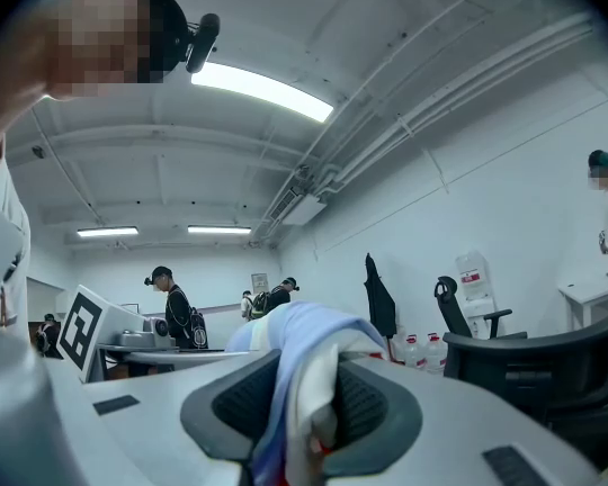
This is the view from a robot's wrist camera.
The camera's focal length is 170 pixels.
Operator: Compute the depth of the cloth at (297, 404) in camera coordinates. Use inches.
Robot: About 2.6 inches.
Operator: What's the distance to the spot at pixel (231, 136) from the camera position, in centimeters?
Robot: The spot at pixel (231, 136) sits about 190.5 centimeters away.
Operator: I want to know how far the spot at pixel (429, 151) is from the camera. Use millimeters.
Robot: About 1650 millimeters.
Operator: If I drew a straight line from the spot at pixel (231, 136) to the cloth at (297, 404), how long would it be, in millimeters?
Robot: About 2511 millimeters apart.
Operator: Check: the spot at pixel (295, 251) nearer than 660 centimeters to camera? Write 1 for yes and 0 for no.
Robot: 1
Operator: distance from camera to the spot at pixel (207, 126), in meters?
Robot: About 1.813 meters.
